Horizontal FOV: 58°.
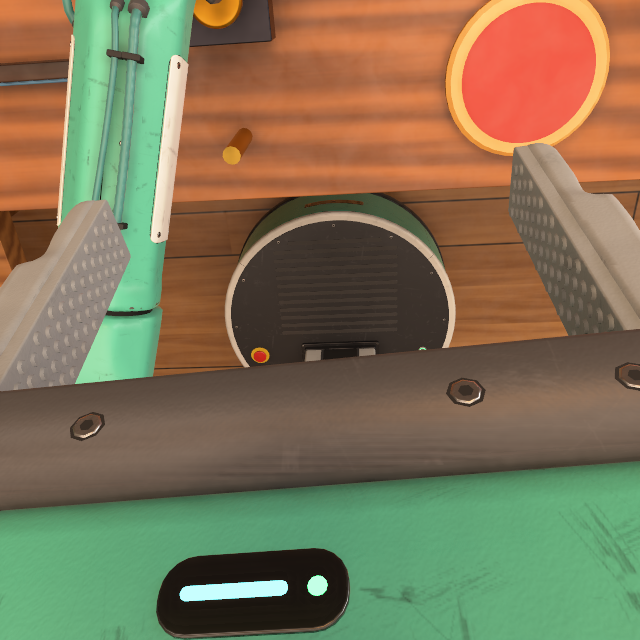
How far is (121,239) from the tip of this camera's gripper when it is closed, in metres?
0.056

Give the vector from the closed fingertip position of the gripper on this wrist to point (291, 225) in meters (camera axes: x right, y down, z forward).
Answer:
(-0.062, -0.183, 1.140)

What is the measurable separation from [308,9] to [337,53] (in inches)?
2.15

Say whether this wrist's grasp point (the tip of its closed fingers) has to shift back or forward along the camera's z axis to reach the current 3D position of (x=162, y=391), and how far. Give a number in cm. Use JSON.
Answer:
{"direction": "back", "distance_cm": 8.1}

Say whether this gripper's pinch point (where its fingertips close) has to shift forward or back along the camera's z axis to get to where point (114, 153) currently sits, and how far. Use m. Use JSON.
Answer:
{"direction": "forward", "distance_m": 0.217}

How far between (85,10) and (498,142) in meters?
0.479

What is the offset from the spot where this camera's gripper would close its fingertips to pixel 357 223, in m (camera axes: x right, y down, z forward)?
(0.088, -0.185, 1.130)

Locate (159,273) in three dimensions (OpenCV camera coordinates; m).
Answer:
(-0.122, -0.035, 0.436)

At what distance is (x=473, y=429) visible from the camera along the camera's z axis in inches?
2.69

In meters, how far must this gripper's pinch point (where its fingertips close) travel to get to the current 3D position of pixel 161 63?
0.276

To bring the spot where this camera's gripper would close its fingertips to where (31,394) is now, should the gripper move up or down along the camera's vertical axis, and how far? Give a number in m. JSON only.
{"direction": "down", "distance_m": 0.043}

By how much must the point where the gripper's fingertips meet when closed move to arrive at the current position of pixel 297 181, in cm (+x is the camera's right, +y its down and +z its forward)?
(-2.6, -14.4, 56.6)

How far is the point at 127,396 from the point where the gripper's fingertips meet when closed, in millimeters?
95

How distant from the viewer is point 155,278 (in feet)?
1.397

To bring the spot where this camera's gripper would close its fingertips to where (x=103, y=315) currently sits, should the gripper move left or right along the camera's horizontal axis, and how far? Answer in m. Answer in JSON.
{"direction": "left", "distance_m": 0.054}

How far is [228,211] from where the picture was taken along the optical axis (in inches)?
61.97

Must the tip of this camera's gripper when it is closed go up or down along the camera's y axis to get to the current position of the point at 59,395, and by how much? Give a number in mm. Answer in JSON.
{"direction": "down", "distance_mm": 43}

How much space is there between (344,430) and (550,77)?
0.685 metres

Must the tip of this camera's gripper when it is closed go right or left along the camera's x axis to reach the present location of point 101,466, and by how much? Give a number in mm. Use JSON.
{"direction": "left", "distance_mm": 24}

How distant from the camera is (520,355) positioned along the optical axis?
7.6cm
